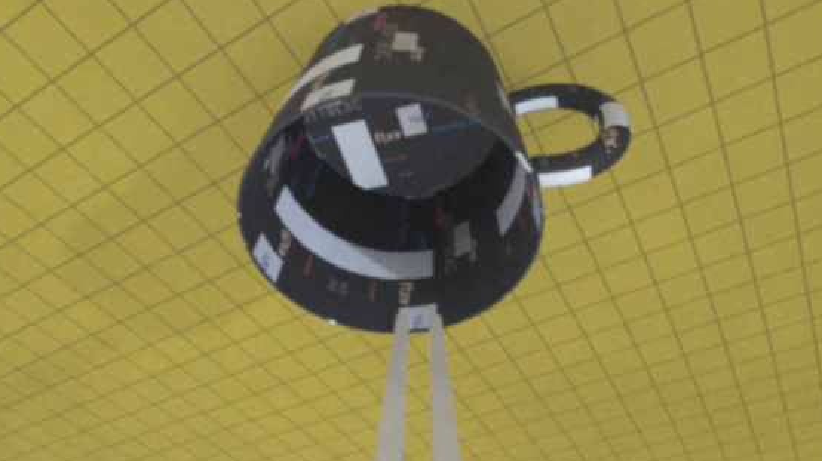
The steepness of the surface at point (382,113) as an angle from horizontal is 0 degrees.
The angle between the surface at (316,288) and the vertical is 1 degree.
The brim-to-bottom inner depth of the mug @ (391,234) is 3.3 inches.
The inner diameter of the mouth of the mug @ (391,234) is 3.5 inches.
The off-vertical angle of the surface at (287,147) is 1 degree.
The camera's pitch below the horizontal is 51 degrees.
